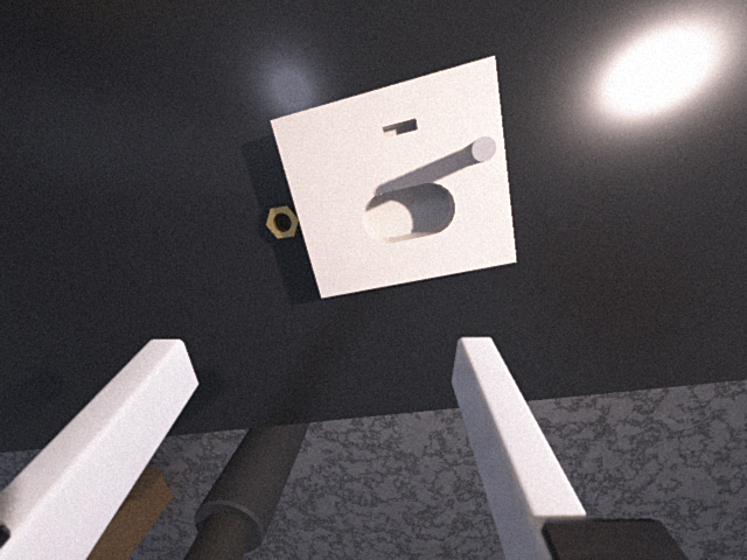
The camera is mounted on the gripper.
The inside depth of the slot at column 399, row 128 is 1.4 centimetres.
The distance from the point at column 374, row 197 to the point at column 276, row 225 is 9.0 centimetres.
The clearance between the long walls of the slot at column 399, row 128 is 0.8 centimetres.
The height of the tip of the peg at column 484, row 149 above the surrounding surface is 5.3 centimetres.
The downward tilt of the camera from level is 72 degrees.
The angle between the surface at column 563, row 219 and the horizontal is 0 degrees.
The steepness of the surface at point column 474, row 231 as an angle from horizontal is 0 degrees.
